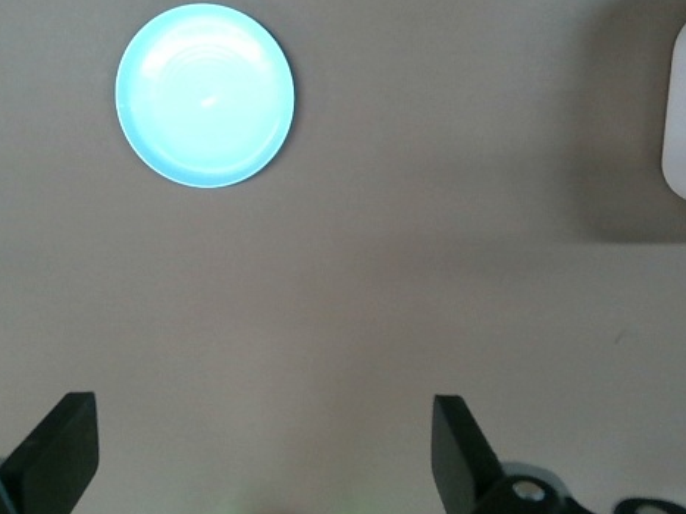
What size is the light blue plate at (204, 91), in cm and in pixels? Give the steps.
Real size ≈ 18.5 cm
Edges: (204, 5), (204, 187)
Apparent size = 187 - 5 = 182 px
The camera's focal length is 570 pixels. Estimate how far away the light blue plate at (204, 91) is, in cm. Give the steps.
Distance from the camera = focal length · real size / apparent size = 570 · 18.5 / 182 = 57.9 cm
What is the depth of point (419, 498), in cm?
68.6
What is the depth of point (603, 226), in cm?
60.5
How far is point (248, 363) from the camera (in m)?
0.661
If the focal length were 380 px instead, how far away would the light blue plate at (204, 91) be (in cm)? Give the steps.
Distance from the camera = focal length · real size / apparent size = 380 · 18.5 / 182 = 38.6 cm
